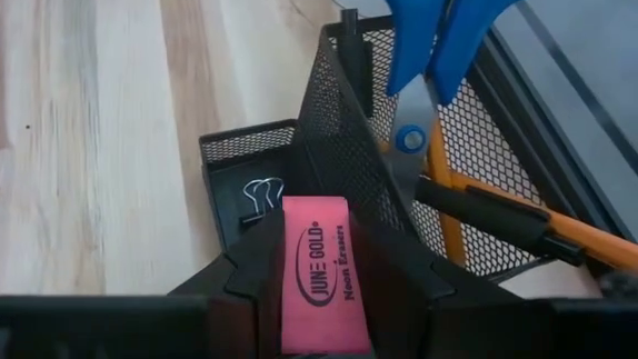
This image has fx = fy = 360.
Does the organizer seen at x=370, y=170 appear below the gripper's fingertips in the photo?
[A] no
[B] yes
A
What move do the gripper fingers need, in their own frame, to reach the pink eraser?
Left by 0.1 inches, down by 0.1 inches and back by 0.9 inches.
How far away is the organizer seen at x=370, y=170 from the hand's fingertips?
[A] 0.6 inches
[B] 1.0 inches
B
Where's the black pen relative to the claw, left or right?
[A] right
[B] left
A
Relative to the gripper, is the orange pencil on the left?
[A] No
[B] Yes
A
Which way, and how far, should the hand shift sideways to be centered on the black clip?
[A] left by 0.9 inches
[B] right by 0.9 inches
A
